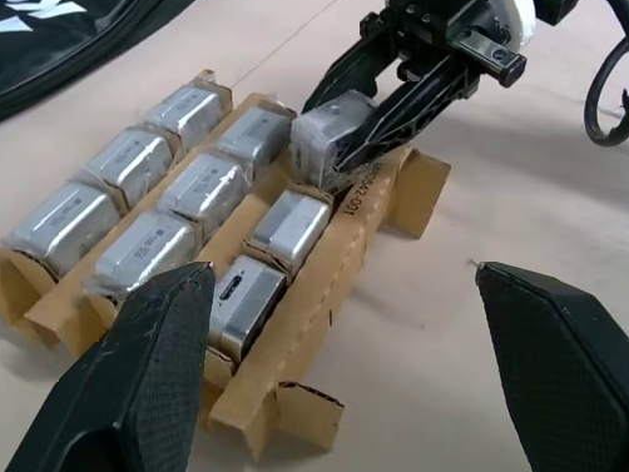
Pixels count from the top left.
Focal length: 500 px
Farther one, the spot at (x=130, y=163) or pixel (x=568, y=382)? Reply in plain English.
The more distant is the spot at (x=130, y=163).
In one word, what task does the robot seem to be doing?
Packing
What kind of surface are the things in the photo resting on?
A flat, pale beige tabletop
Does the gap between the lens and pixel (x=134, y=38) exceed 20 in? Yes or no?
No
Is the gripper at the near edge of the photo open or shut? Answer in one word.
Open
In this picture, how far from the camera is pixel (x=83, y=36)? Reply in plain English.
Depth: 13.8 in.
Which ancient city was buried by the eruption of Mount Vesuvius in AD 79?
The Roman city of Pompeii was buried by the eruption.
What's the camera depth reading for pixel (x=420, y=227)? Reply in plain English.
Looks like 10.6 in.
